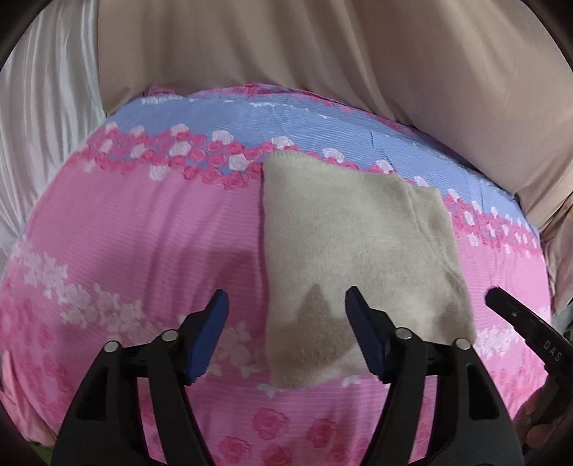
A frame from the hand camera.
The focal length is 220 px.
lens-to-pixel column 241, row 148 distance ... 33.9 cm.
camera-to-pink-and-blue floral bedspread at column 125, row 233 distance ... 24.0 cm.
small beige fleece garment (x, y) ... column 358, row 251
